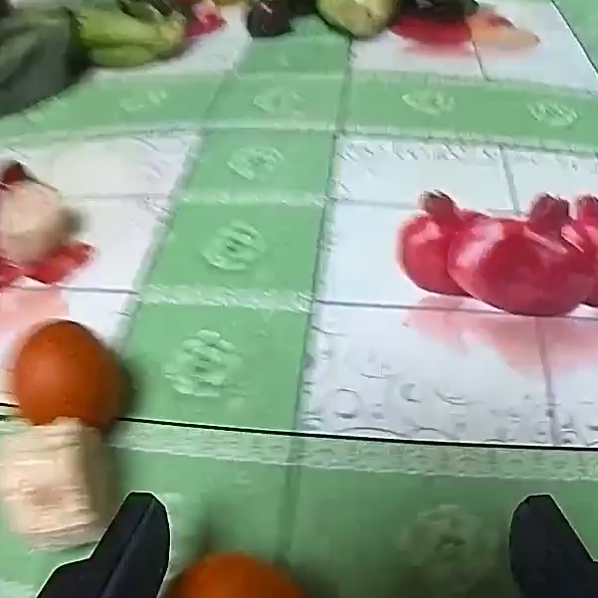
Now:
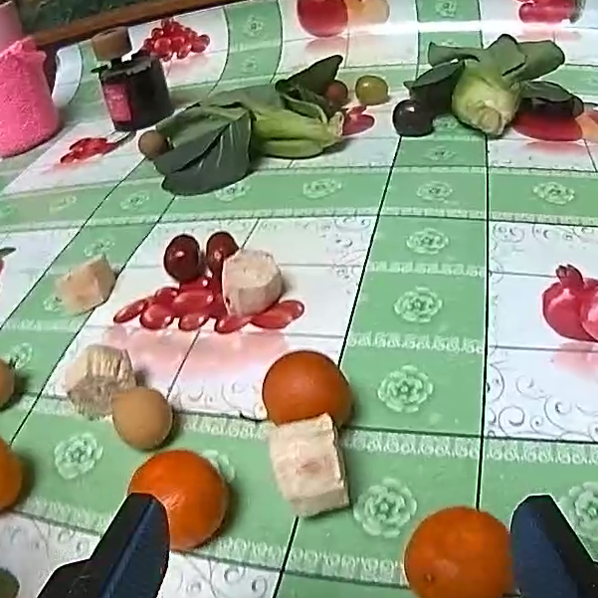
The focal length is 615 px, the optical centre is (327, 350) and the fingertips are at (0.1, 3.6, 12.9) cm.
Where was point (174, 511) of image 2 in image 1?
out of view
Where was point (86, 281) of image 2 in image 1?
out of view
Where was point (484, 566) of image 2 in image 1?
out of view
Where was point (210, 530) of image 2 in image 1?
out of view
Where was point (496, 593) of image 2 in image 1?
out of view
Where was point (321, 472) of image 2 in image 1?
[54, 502]
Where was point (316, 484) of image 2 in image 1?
[51, 517]
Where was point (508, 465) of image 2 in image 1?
[330, 477]
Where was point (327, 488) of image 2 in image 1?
[65, 523]
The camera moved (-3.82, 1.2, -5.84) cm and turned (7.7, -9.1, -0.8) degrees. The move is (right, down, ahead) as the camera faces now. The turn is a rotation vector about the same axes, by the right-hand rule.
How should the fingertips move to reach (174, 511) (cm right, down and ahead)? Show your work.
Match in image 1: out of view, so can't triangulate
Depth ≈ 17.9 cm
Right of the camera ≈ -4.7 cm
Down from the camera ≈ 4.9 cm
Offset = (right, down, depth) - fingertips = (-4.7, 4.9, 17.9) - (0.1, 3.6, 12.9) = (-4.8, 1.3, 5.0) cm
Would the fingertips close on that exact spot? no
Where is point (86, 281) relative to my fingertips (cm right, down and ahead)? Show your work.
Match in image 1: out of view, so can't triangulate
Depth ≈ 29.5 cm
Right of the camera ≈ -12.3 cm
Down from the camera ≈ -3.5 cm
Offset = (right, down, depth) - fingertips = (-12.3, -3.5, 29.5) - (0.1, 3.6, 12.9) = (-12.4, -7.1, 16.6) cm
Would the fingertips close on that exact spot? no
